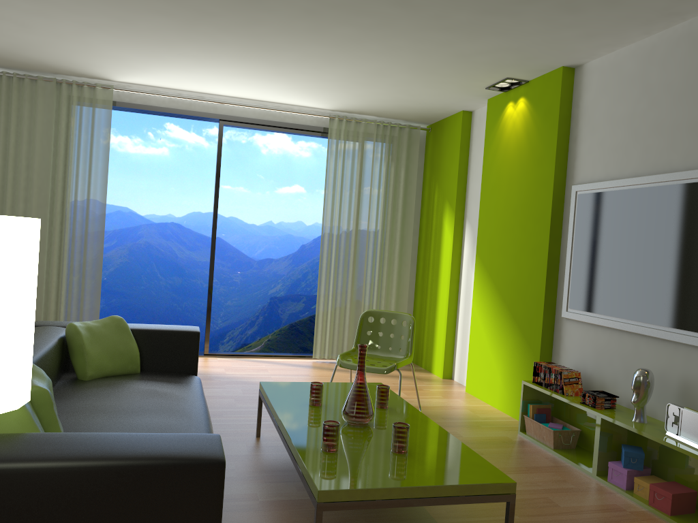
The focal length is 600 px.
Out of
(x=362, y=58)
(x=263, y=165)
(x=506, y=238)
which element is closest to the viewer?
(x=362, y=58)

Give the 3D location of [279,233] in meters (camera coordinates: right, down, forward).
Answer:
(-1.44, -0.58, 12.48)

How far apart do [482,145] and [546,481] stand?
10.7 ft

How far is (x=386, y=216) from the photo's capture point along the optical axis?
6.55m

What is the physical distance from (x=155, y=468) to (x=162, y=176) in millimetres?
10940

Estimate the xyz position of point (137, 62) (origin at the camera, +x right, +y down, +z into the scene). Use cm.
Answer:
(-176, -166, 504)

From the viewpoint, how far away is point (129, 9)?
384 cm

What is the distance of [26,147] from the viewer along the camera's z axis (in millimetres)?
5567

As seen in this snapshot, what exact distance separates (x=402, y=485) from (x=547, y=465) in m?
1.73

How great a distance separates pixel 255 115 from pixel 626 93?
3657mm

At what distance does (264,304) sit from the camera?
12.5 metres

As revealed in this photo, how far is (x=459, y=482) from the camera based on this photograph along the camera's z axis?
235 cm

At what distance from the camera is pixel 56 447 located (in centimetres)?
163

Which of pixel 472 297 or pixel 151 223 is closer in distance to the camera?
pixel 472 297

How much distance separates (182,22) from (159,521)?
11.0 ft

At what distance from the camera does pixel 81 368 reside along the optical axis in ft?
11.1

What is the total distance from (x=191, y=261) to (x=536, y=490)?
989 centimetres

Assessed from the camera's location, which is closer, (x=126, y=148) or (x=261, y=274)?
(x=126, y=148)

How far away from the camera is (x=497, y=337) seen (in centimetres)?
498

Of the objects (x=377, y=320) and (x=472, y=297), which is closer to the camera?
(x=377, y=320)

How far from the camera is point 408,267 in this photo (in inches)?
259

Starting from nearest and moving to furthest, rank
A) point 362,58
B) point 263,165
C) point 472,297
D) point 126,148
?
point 362,58, point 472,297, point 126,148, point 263,165

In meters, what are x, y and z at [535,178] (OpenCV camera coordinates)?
(1.41, -0.63, 4.59)
